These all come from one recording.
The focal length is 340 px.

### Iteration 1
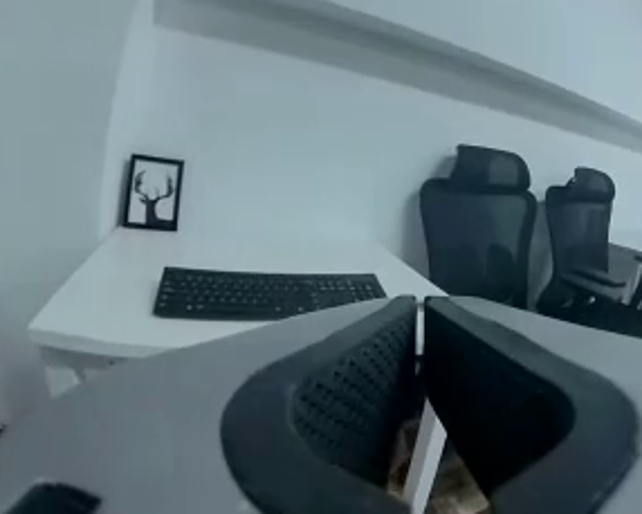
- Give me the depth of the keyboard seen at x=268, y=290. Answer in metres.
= 0.705

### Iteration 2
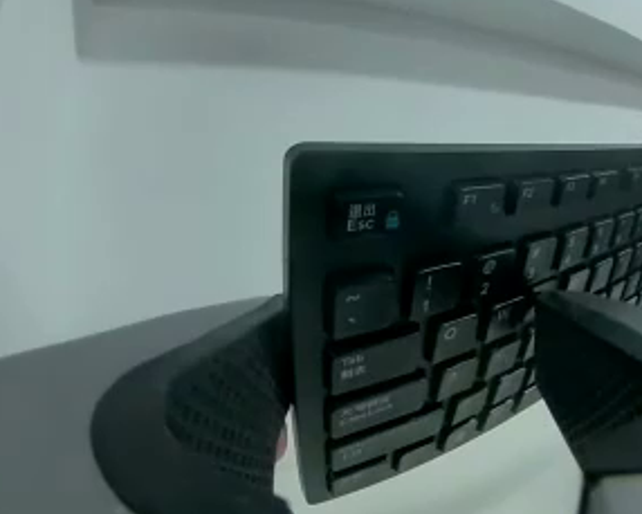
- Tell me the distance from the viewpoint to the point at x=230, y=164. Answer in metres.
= 0.456
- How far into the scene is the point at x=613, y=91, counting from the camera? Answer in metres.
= 0.697
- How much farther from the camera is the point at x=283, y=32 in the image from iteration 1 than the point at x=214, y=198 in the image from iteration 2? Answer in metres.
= 0.454
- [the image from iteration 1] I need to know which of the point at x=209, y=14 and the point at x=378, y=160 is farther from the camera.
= point at x=378, y=160
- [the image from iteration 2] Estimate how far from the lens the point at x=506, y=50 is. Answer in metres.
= 0.574
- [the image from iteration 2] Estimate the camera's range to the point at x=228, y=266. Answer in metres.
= 0.462
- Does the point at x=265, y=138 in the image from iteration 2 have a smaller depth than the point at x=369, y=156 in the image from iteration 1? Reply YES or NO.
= YES
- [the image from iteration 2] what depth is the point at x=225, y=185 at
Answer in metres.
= 0.457
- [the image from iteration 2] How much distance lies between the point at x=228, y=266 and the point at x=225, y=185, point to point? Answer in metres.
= 0.104
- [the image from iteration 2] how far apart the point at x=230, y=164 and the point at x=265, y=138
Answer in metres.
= 0.062
